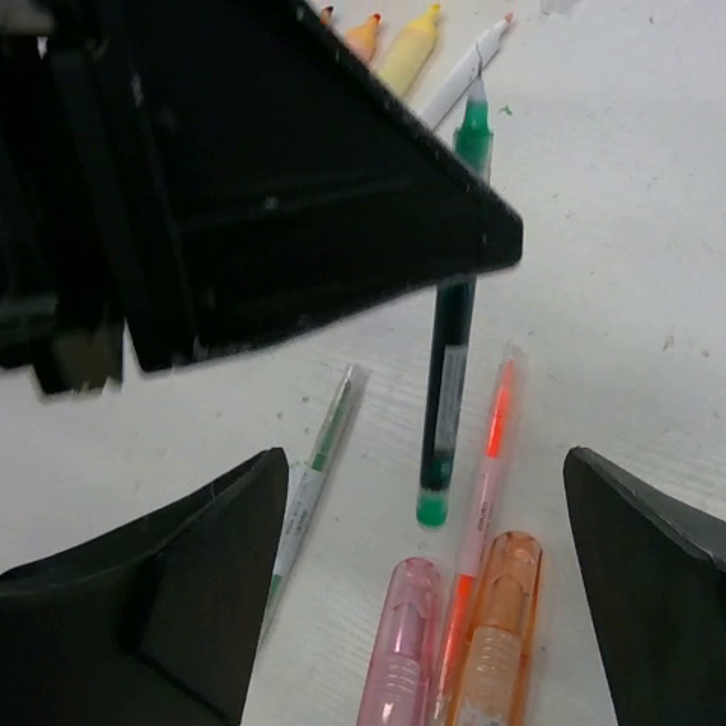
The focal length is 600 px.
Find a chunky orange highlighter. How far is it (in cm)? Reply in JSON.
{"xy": [493, 687], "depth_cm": 21.4}
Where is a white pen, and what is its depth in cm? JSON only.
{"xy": [486, 46], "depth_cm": 33.1}
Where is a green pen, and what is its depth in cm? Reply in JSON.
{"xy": [472, 139], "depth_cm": 13.3}
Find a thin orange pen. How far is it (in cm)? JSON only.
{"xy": [493, 468], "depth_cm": 25.0}
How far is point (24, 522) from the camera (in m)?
0.323
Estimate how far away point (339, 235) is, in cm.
11.1
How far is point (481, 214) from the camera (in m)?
0.129
